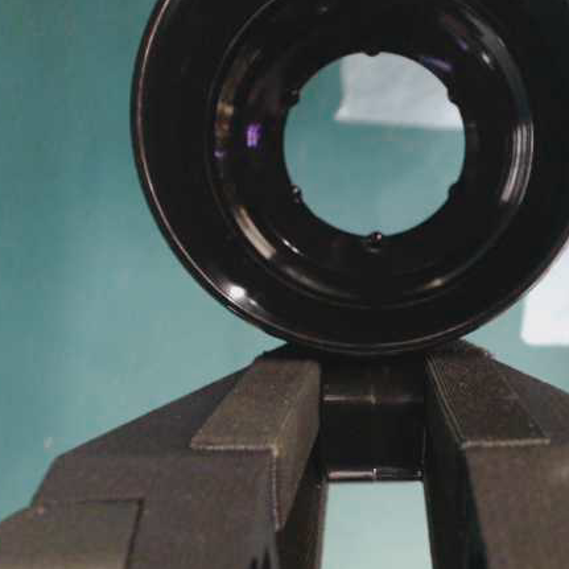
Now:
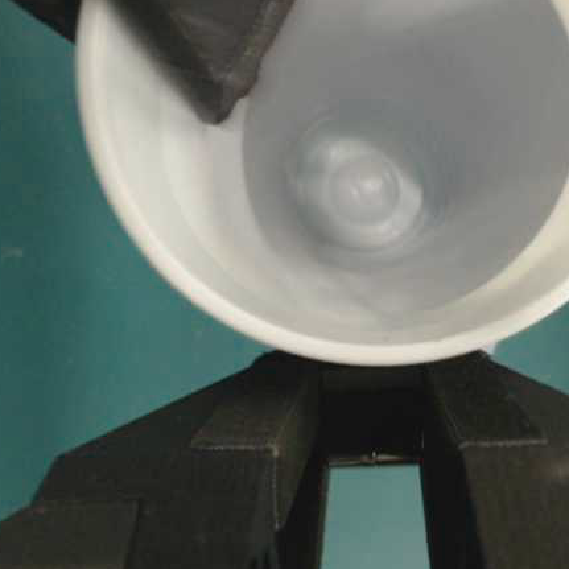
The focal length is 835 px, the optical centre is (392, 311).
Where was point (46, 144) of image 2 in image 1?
out of view
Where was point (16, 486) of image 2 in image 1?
out of view
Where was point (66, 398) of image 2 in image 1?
[49, 116]
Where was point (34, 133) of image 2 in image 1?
out of view
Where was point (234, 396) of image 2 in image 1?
on the gripper
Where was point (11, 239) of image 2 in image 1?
out of view
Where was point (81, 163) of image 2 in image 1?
out of view
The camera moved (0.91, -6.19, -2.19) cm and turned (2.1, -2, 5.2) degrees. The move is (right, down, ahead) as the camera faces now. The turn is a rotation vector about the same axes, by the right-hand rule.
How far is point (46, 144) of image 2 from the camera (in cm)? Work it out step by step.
Same point in image 1: out of view, so can't triangulate
Estimated depth ≈ 24.1 cm
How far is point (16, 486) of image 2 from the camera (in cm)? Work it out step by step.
Same point in image 1: out of view, so can't triangulate
Estimated depth ≈ 25.4 cm
